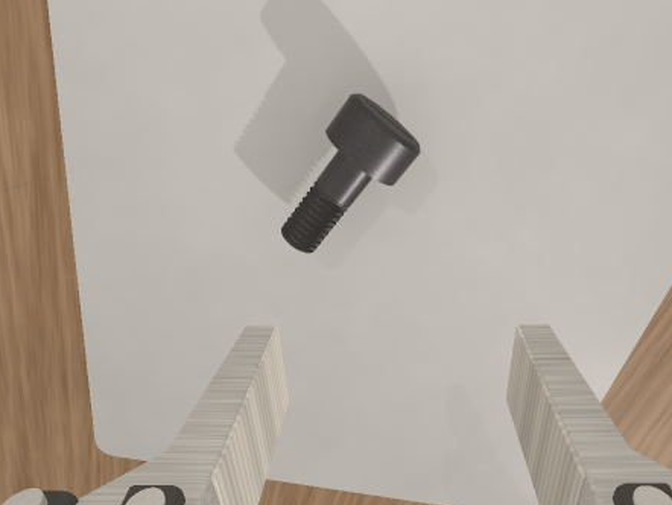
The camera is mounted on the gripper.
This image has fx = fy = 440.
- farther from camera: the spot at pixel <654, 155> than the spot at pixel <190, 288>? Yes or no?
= No
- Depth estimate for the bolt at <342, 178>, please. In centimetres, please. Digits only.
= 19.3
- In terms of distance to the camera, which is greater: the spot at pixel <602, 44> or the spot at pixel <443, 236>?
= spot at pixel <443, 236>
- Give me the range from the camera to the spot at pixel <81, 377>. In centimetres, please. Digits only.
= 30.1
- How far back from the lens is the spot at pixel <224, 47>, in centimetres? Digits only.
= 20.4
